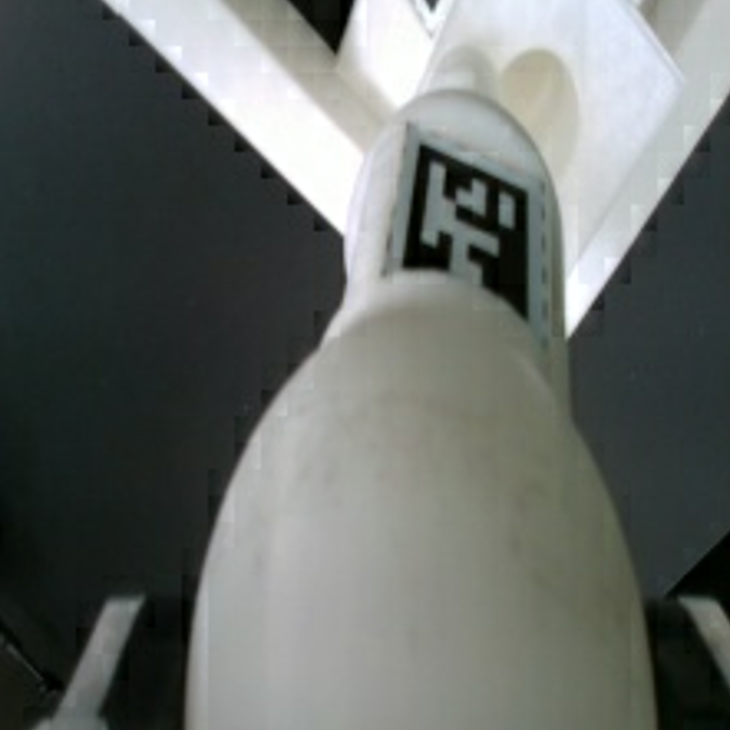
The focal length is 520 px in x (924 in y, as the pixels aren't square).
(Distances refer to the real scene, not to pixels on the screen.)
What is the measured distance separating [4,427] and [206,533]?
0.111 metres

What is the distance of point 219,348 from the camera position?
257 mm

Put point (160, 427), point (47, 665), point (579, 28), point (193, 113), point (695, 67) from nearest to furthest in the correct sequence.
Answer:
point (579, 28) → point (695, 67) → point (193, 113) → point (160, 427) → point (47, 665)

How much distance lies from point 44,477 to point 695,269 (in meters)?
0.338

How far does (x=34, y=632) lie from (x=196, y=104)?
263 mm

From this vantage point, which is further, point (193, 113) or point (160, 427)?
point (160, 427)

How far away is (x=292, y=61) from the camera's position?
17.3 cm

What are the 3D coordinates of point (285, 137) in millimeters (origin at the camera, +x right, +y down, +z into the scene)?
(-27, -43, 175)

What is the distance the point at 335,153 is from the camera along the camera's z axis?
0.176 meters

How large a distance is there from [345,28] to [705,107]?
12.4cm

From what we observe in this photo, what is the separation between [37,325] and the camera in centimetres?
25.9

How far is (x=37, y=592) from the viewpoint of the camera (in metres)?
0.340

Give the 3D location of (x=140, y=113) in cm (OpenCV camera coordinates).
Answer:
(-9.2, -5.8, 21.5)

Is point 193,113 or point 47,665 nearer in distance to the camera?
point 193,113

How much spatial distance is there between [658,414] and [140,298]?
0.253 meters

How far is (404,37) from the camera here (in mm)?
188

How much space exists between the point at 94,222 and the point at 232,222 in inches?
2.48

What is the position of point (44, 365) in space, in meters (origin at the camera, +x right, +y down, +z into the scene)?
(-0.163, 0.000, 0.268)

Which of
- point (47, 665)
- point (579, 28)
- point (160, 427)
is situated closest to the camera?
point (579, 28)

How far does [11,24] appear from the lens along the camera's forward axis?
8.07 inches

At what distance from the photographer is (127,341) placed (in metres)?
0.259

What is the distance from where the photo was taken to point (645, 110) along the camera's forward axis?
0.136 meters

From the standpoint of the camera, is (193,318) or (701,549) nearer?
(193,318)
